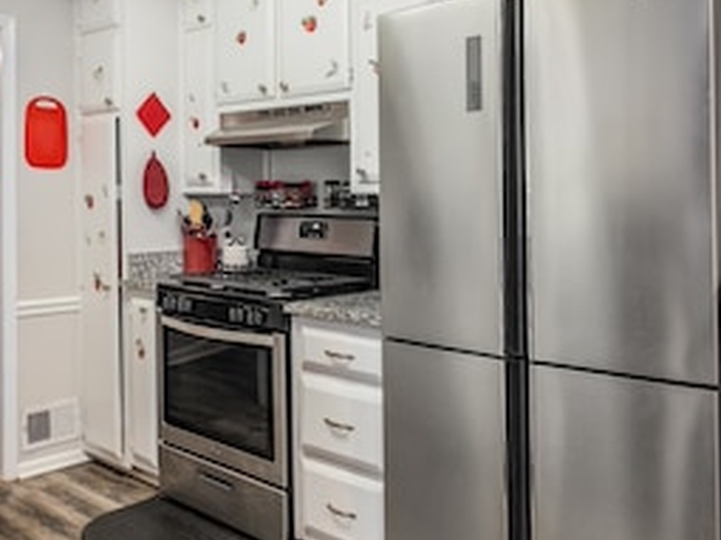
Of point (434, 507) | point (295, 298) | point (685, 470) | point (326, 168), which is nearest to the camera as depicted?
point (685, 470)

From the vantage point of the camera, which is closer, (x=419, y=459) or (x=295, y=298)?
(x=419, y=459)

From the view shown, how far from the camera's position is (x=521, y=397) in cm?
221

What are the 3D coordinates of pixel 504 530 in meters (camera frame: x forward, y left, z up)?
(2.25, -0.37, -0.69)

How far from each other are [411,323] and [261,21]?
174 cm

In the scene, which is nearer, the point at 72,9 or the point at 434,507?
the point at 434,507

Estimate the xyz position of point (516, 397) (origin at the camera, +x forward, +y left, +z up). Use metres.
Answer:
(2.21, -0.40, -0.33)

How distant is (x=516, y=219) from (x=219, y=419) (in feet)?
5.26

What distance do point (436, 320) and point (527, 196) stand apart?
46cm

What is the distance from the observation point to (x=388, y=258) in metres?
2.46

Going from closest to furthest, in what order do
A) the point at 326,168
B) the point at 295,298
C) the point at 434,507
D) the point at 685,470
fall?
the point at 685,470, the point at 434,507, the point at 295,298, the point at 326,168

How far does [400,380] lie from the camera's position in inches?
96.2

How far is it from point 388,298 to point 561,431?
2.08ft

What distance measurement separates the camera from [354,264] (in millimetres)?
3406

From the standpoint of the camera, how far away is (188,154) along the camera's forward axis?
3.78 meters

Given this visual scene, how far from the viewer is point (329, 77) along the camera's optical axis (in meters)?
3.21

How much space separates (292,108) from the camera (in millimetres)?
3389

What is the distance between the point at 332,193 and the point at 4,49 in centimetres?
170

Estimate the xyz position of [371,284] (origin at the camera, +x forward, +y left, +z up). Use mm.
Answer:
(3311, -28, -49)

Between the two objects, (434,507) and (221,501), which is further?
(221,501)

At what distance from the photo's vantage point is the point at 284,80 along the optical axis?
3359 mm

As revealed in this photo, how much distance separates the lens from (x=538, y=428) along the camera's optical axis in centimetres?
216

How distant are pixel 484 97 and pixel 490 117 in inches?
2.3
